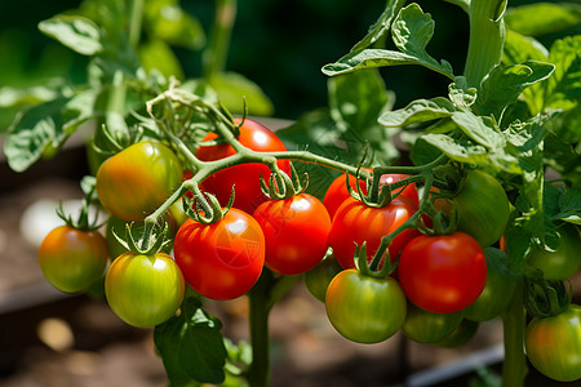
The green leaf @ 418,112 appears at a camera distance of 531 millimeters.
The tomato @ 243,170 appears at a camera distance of 607 millimeters.
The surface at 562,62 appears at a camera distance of 630 millimeters.
